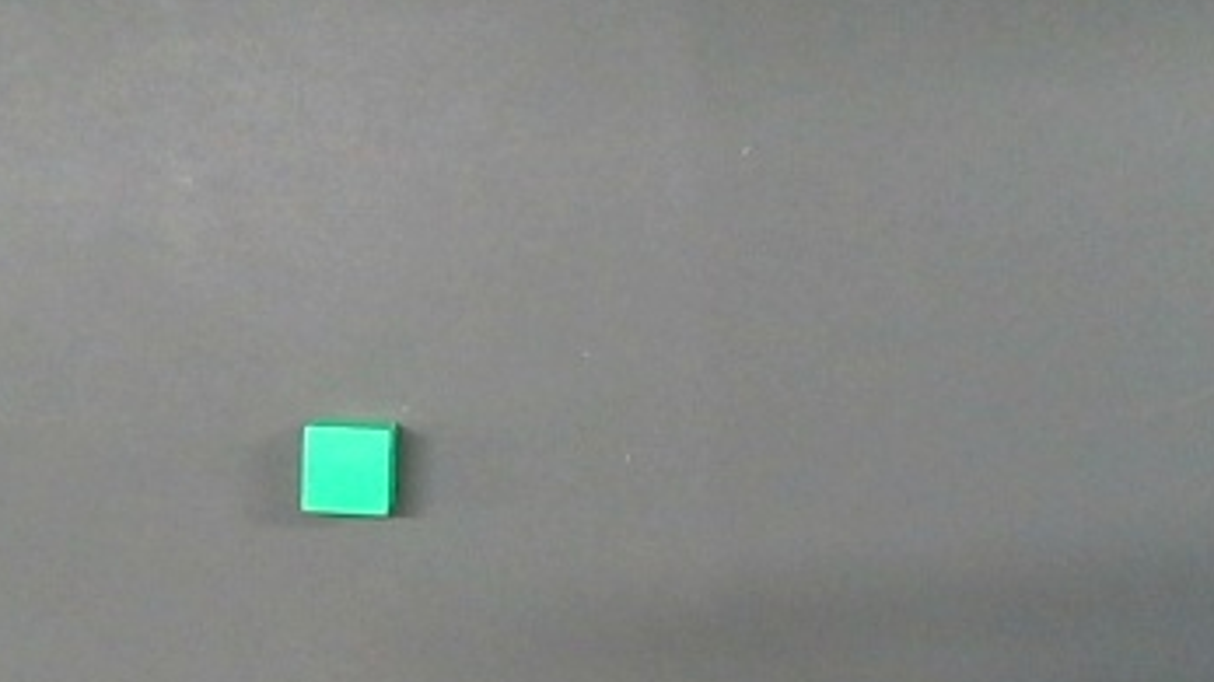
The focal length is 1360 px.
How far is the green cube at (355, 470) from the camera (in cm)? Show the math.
True span ≈ 4.0 cm
Edges: (302, 470), (397, 470)
Span in pixels = 397 − 302 = 95 px
Distance from the camera = focal length × true span ÷ span in pixels = 1360 × 4.0 ÷ 95 = 57.3 cm
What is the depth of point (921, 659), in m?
0.588
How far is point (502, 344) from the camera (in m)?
0.575
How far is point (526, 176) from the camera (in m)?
0.565
